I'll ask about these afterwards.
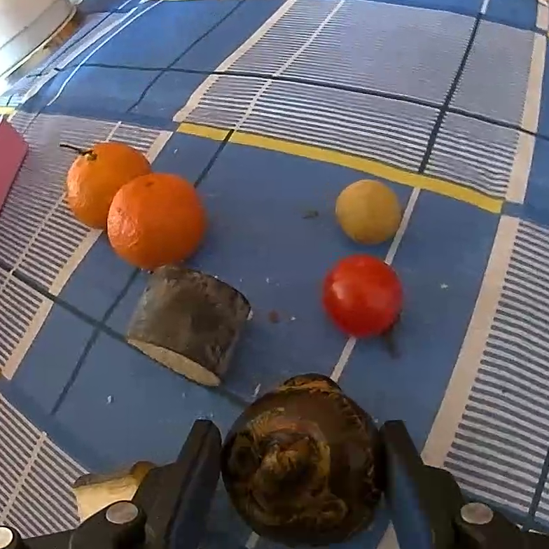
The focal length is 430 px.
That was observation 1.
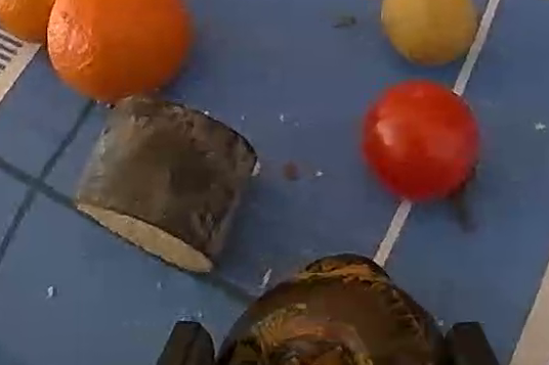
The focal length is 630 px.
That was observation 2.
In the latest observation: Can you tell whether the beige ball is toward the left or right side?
Right
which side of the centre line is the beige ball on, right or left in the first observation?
Right
